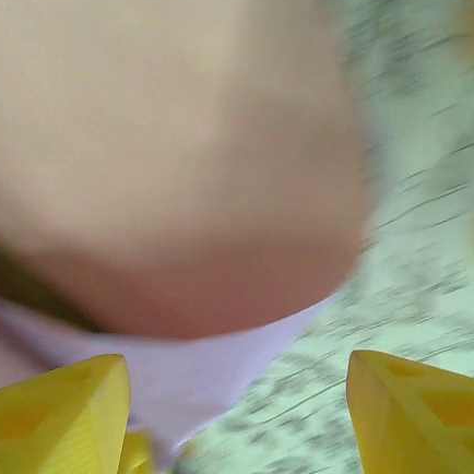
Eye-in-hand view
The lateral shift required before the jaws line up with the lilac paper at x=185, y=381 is 0.9 in left.
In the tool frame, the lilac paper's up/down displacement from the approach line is 2.9 in down.
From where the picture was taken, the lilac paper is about 7.3 in away.
